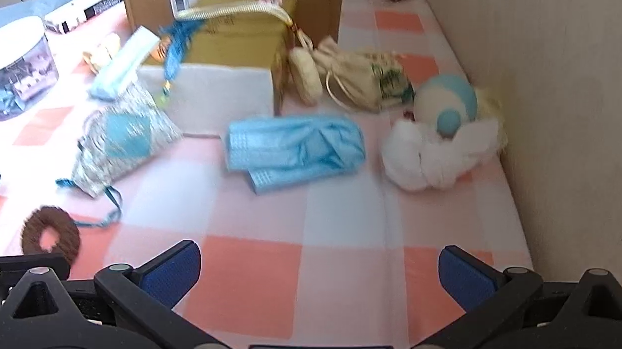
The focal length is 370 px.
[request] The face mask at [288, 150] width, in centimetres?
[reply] 4.0
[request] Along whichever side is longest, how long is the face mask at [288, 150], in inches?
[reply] 3.3
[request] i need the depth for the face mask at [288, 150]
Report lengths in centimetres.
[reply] 22.2
